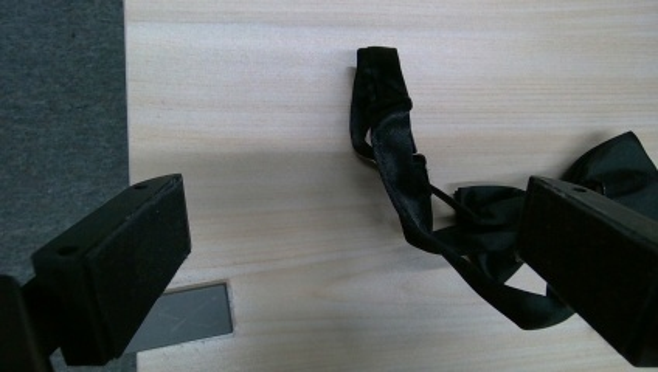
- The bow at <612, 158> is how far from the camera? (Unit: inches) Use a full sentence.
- Relative to the camera, the bow at <612, 158> sits at a depth of 6.5 in.
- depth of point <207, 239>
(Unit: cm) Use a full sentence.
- In camera coordinates, point <207, 239> has a depth of 14.4 cm.
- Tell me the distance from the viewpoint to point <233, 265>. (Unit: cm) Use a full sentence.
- Point <233, 265> sits 14.5 cm from the camera.
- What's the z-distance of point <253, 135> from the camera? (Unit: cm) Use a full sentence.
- Point <253, 135> lies at roughly 14.9 cm from the camera.
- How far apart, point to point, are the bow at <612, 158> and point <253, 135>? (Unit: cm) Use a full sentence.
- From the bow at <612, 158> to point <253, 135> it is 17.4 cm.
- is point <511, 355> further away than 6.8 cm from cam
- Yes.
